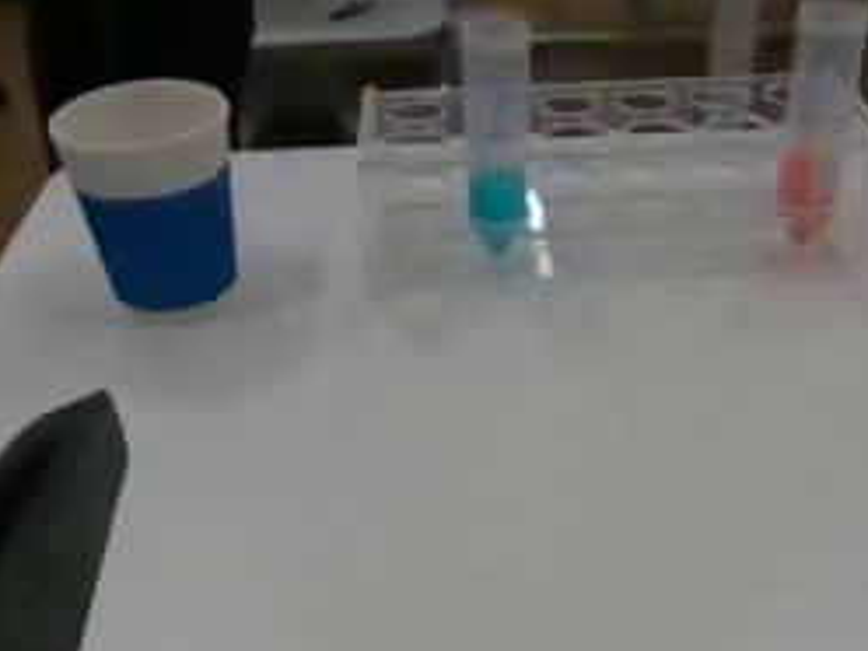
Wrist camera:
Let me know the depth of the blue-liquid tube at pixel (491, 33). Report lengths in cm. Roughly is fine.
48 centimetres
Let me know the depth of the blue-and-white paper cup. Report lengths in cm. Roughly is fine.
52 centimetres
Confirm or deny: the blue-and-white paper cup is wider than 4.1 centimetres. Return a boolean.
true
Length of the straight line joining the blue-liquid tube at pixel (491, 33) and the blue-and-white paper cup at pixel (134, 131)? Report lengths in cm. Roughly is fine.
17 centimetres
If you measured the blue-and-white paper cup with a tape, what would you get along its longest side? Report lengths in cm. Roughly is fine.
10 centimetres
